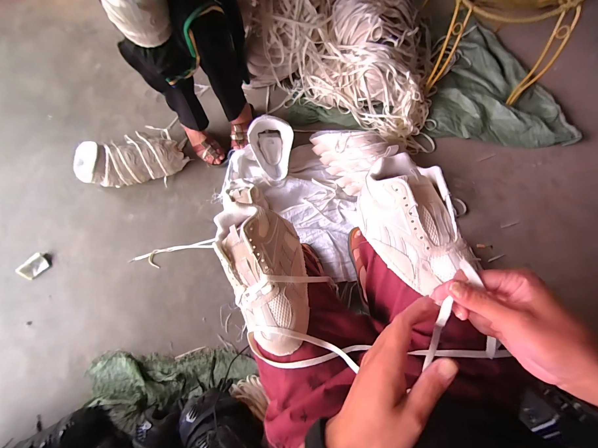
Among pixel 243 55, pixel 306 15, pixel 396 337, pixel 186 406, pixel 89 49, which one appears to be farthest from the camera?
pixel 89 49

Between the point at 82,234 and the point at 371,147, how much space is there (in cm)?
104.2

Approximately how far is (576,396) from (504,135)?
1082 mm

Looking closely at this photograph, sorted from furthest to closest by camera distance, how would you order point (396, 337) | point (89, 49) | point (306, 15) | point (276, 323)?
point (89, 49) > point (306, 15) > point (276, 323) > point (396, 337)

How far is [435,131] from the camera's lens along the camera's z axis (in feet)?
3.310

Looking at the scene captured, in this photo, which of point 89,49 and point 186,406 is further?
point 89,49

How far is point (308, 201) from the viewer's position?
2.991 feet

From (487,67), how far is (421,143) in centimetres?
46.0

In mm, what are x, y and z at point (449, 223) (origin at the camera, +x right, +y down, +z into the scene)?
(213, -1, 359)

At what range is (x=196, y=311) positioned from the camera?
0.832 metres

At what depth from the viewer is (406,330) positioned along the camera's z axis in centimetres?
25.1

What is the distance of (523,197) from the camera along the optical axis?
92.5 cm

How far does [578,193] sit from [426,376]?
1206 millimetres

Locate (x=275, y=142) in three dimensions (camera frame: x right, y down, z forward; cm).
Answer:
(-8.8, -31.2, 97.5)

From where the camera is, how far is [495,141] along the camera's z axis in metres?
0.980

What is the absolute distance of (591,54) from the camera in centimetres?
113.0

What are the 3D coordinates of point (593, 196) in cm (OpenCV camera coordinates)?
(109.7, -10.3, 94.9)

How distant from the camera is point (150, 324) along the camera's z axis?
81.6 centimetres

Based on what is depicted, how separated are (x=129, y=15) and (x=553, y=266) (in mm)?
1389

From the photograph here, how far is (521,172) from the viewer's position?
96.0 centimetres

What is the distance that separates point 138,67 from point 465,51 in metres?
1.241

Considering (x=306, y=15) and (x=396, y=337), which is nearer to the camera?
(x=396, y=337)

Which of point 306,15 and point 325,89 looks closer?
point 306,15
